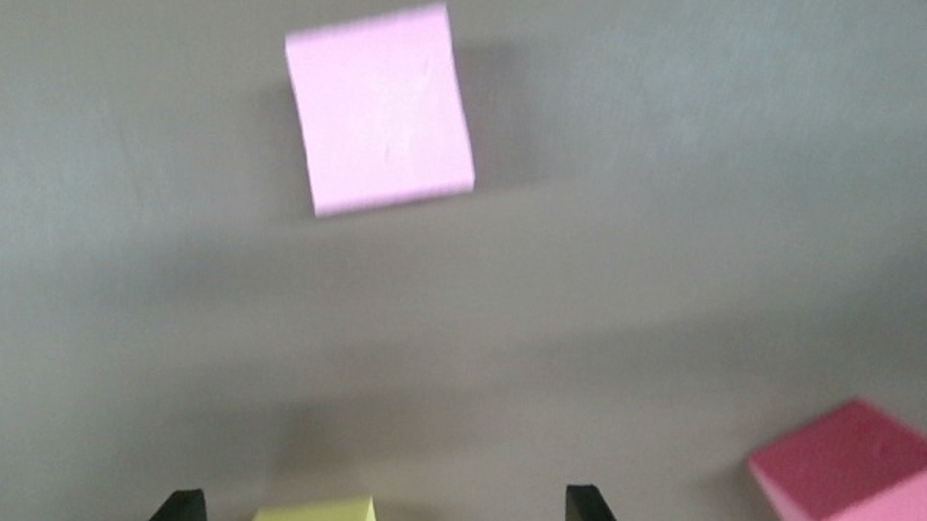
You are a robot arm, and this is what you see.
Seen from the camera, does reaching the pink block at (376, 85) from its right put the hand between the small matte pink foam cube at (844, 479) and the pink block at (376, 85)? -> yes
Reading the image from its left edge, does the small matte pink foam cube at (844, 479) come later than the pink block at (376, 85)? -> yes
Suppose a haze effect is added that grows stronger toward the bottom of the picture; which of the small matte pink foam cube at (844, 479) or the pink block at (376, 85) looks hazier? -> the small matte pink foam cube
